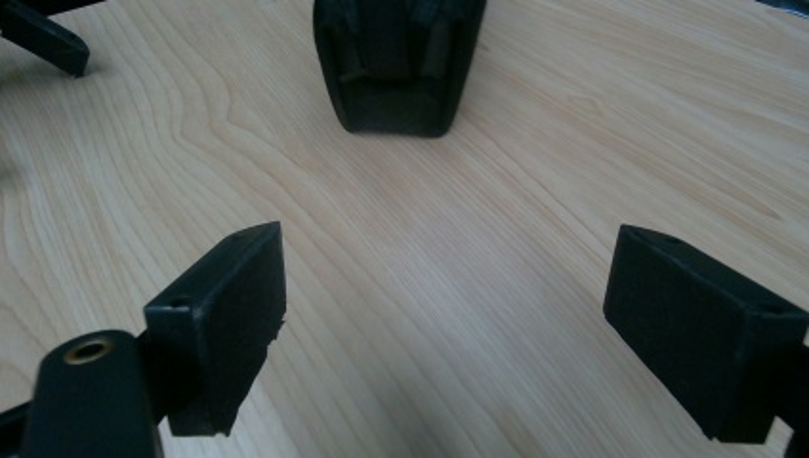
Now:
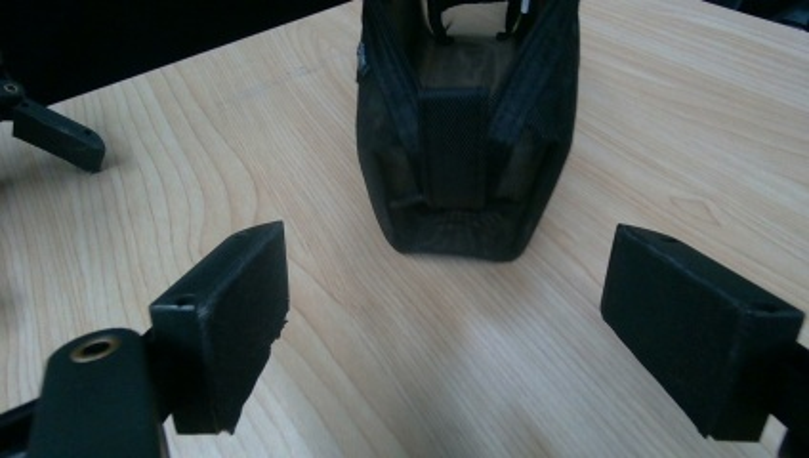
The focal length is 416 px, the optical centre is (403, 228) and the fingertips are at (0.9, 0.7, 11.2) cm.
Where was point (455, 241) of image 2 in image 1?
[393, 118]
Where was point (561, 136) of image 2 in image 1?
[469, 16]
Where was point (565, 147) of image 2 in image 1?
[473, 30]
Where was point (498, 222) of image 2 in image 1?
[427, 100]
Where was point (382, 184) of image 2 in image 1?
[333, 58]
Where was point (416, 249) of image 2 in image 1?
[362, 127]
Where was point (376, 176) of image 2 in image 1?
[328, 52]
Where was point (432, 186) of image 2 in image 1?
[370, 58]
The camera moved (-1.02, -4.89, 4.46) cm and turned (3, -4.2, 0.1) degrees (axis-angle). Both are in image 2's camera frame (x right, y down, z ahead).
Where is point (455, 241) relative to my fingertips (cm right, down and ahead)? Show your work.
In image 1: (393, 118)
Lens distortion: small
With the camera's turn undone = (393, 118) rotated by (-3, 4.2, -0.1) degrees = (423, 141)
Parallax in y = 141 − 241 = -100 px
Pixels from centre = 141 − 228 = -87 px
Depth = (focal length × move down − pixels from centre × move ahead) / parallax = (416 × (-4.89) − (-87) × 4.46) / (-100) = (-2034.24 − (-388.02)) / (-100) = -1646.22 / (-100) = 16.5 cm
Right of the camera = (x − centre x) × depth / focal length = (455 − 403) × 16.5 / 416 = 2.1 cm
Down from the camera = (y − centre y) × depth / focal length = (241 − 228) × 16.5 / 416 = 0.5 cm
Offset = (right, down, depth) − fingertips = (2.1, 0.5, 16.5) − (0.9, 0.7, 11.2) = (1.2, -0.2, 5.3) cm
Would the fingertips close on that exact spot? no
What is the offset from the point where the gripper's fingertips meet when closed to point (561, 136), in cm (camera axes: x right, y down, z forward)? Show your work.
In image 1: (469, 16)
Lens distortion: small
With the camera's turn undone = (469, 16) rotated by (-3, 4.2, -0.1) degrees = (498, 40)
Parallax in y = 40 − 136 = -96 px
Pixels from centre = 40 − 228 = -188 px
Depth = (focal length × move down − pixels from centre × move ahead) / parallax = (416 × (-4.89) − (-188) × 4.46) / (-96) = (-2034.24 − (-838.48)) / (-96) = -1195.76 / (-96) = 12.5 cm
Right of the camera = (x − centre x) × depth / focal length = (561 − 403) × 12.5 / 416 = 4.7 cm
Down from the camera = (y − centre y) × depth / focal length = (136 − 228) × 12.5 / 416 = -2.8 cm
Offset = (right, down, depth) − fingertips = (4.7, -2.8, 12.5) − (0.9, 0.7, 11.2) = (3.8, -3.5, 1.3) cm
Would the fingertips close on that exact spot? no
